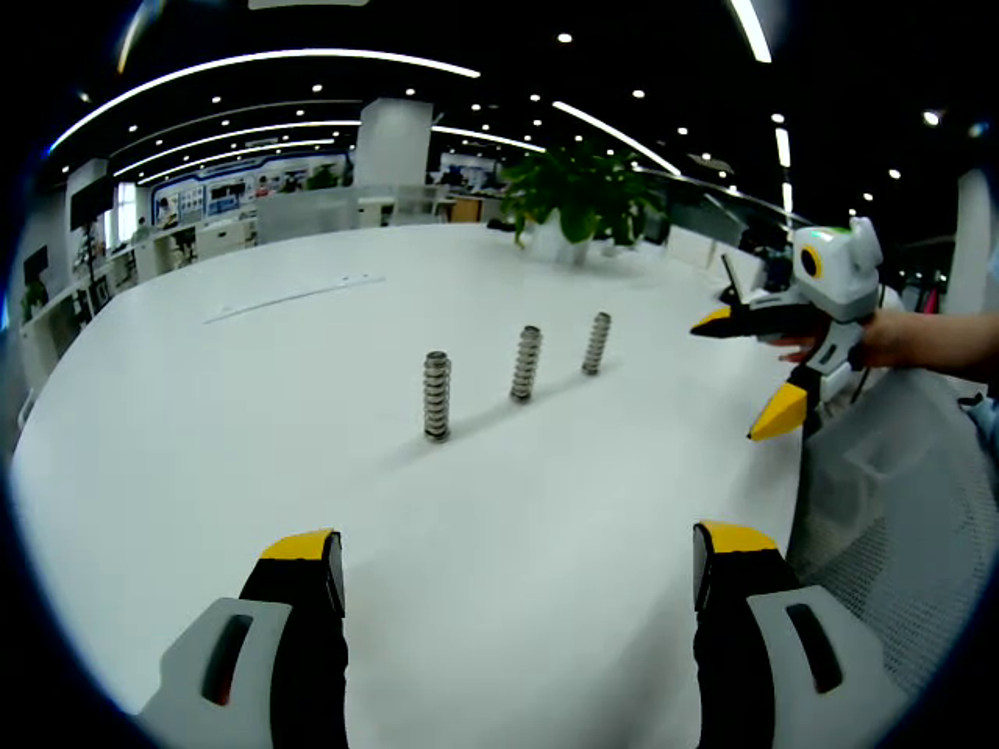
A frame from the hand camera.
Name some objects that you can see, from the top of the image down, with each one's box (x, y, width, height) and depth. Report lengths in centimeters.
1. green potted plant: [503, 144, 160, 120]; 58.7 cm
2. green potted plant: [306, 164, 33, 26]; 228.9 cm
3. gray mesh chair: [390, 186, 52, 40]; 270.7 cm
4. metal spring: [582, 312, 30, 64]; 27.7 cm
5. metal spring: [510, 326, 32, 77]; 22.7 cm
6. metal spring: [423, 351, 28, 91]; 17.7 cm

